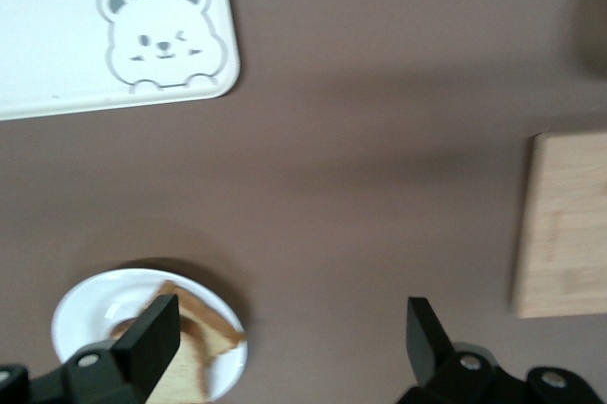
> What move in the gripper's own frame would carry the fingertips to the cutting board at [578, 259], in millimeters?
It's 317 mm right, 85 mm down and 279 mm forward.
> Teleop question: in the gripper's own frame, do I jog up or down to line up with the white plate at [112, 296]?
In gripper coordinates, pointing straight at the white plate at [112, 296] requires the gripper to move down.
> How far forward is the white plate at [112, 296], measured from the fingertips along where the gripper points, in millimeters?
287 mm more.
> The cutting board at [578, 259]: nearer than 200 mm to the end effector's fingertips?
no
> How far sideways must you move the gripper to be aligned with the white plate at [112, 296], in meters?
About 0.239 m left, I think.
